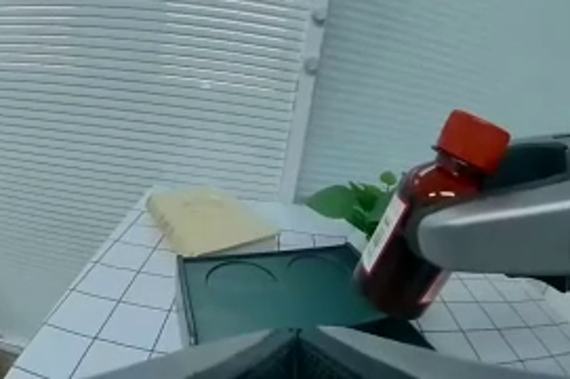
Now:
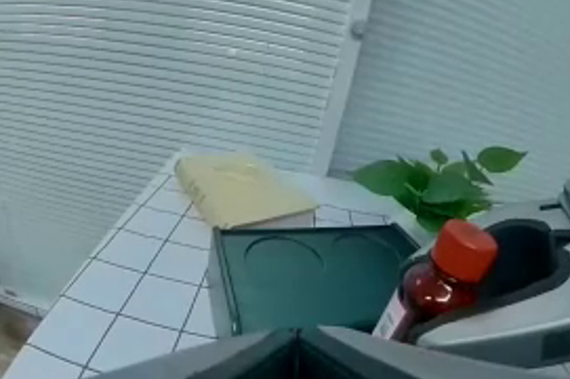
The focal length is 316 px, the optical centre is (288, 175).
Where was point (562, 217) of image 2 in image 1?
moved
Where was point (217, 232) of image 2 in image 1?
[181, 260]
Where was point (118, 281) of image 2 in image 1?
[95, 309]
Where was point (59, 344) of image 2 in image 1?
[41, 366]
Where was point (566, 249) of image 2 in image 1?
moved
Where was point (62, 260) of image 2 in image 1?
[44, 299]
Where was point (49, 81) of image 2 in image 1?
[27, 125]
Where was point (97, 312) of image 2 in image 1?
[76, 337]
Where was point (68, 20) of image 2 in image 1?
[43, 67]
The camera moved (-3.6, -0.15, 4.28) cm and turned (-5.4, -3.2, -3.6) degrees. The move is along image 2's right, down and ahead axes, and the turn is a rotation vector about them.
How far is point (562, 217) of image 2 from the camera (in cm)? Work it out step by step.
Same point in image 1: it moved, so can't triangulate
Depth by eye ≈ 15.4 cm
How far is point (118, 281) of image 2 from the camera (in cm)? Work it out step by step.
Same point in image 1: (95, 309)
Lens distortion: too large to triangulate
Depth by eye ≈ 32.8 cm
